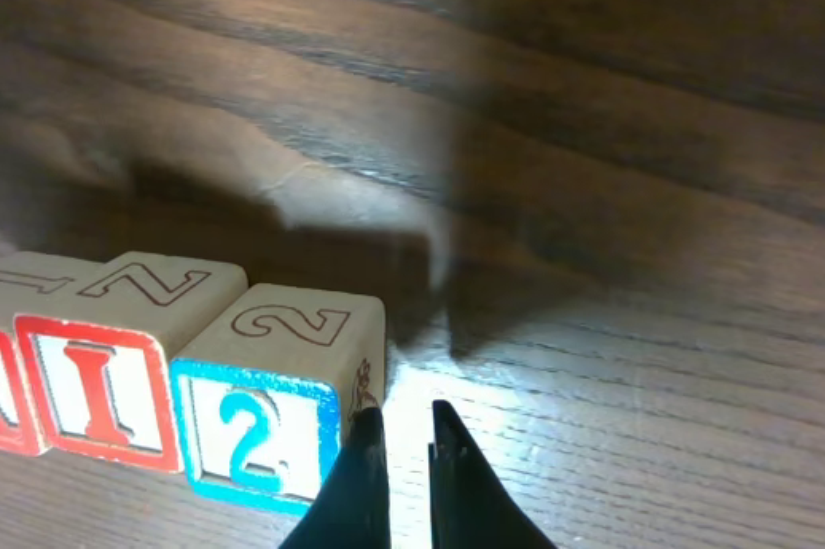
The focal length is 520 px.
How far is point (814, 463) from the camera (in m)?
0.098
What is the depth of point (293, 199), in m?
0.101
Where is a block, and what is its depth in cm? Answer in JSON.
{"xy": [279, 371], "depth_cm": 8.1}
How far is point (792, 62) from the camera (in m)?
0.076
